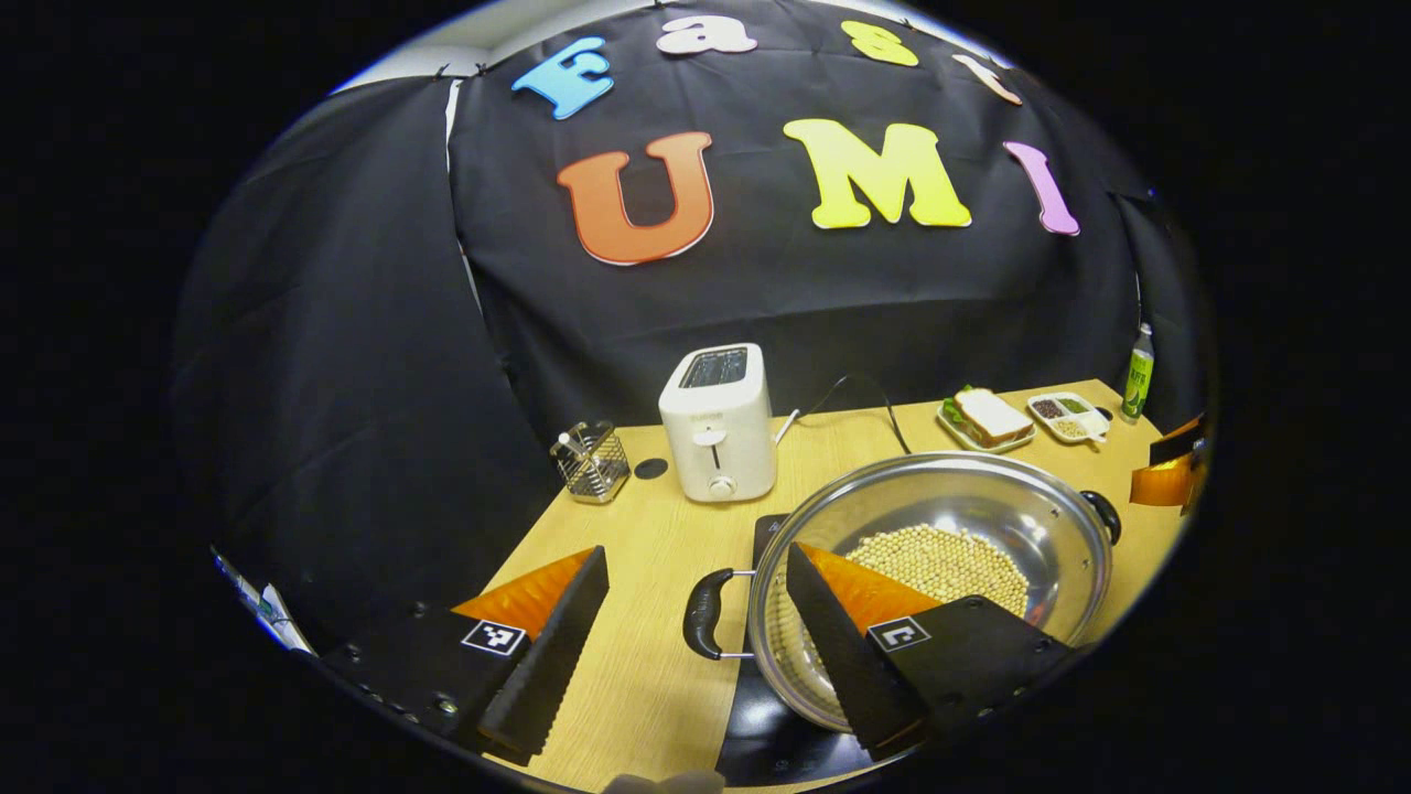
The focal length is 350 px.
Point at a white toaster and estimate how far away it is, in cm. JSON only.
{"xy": [712, 404], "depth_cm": 36.1}
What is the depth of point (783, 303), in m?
0.57
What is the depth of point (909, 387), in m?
0.59
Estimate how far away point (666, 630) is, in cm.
25.4
